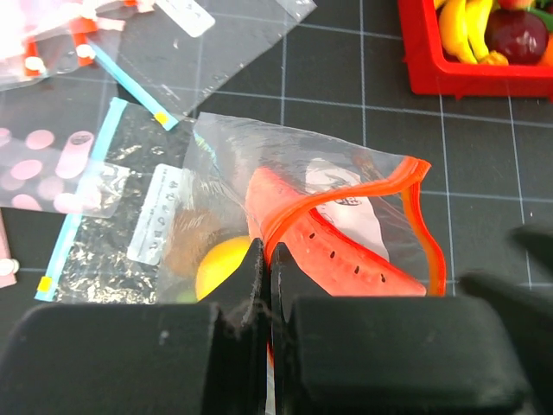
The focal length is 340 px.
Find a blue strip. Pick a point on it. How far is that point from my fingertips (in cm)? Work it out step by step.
Where the fingertips would meet: at (269, 251), depth ≈ 14.9 cm
Blue strip: at (112, 68), depth ≈ 38.6 cm
Forward = object depth − fingertip depth = 38.6 − 14.9 = 23.7 cm
Right of the fingertips ≈ -18.5 cm
Down from the fingertips ≈ -17.9 cm
Distance = √(forward² + right² + down²) = √(23.7² + (-18.5)² + (-17.9)²) = 35.0 cm
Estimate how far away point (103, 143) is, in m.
0.37
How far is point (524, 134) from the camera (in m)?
0.46
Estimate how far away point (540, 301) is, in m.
0.13
